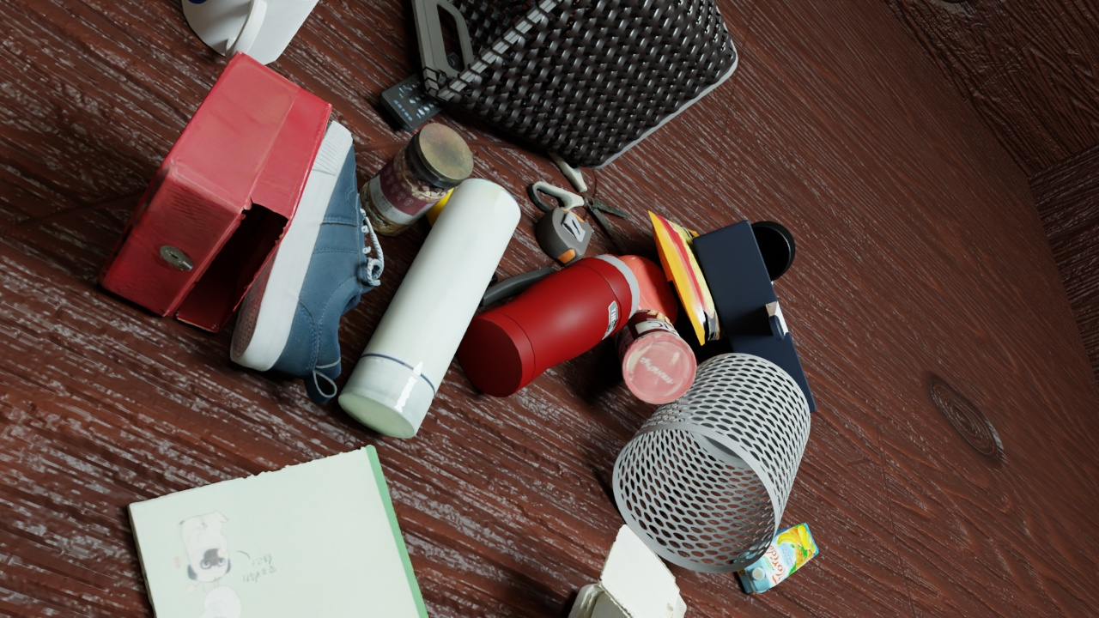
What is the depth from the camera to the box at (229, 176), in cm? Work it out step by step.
Edge pixels: (291, 82), (154, 313)
Physical size parallel to the image plane ≈ 18.1 cm
Apparent size = √((291 − 154)² + (313 − 82)²) = 269 px
Focal length ≈ 790 px
Depth = focal length × physical size ÷ apparent size = 790 × 18.1 ÷ 269 = 53.2 cm
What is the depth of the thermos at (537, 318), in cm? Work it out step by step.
Edge pixels: (464, 371), (635, 275)
Physical size parallel to the image plane ≈ 19.0 cm
Apparent size = √((635 − 464)² + (371 − 275)²) = 196 px
Depth = focal length × physical size ÷ apparent size = 790 × 19.0 ÷ 196 = 76.6 cm
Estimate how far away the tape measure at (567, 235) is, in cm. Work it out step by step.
Edge pixels: (539, 218), (585, 253)
Physical size parallel to the image plane ≈ 6.3 cm
Apparent size = √((585 − 539)² + (253 − 218)²) = 58 px
Depth = focal length × physical size ÷ apparent size = 790 × 6.3 ÷ 58 = 85.8 cm
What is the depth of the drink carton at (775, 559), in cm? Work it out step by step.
Edge pixels: (742, 585), (811, 532)
Physical size parallel to the image plane ≈ 9.7 cm
Apparent size = √((811 − 742)² + (585 − 532)²) = 87 px
Depth = focal length × physical size ÷ apparent size = 790 × 9.7 ÷ 87 = 88.1 cm
